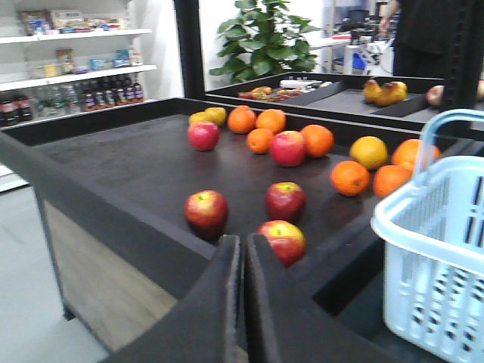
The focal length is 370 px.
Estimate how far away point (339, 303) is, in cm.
46.4
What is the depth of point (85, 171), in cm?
101.2
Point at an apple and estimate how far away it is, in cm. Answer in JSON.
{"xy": [206, 211], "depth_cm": 62.5}
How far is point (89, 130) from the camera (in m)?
1.397
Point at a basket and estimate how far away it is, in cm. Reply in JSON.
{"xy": [429, 222], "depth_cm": 52.2}
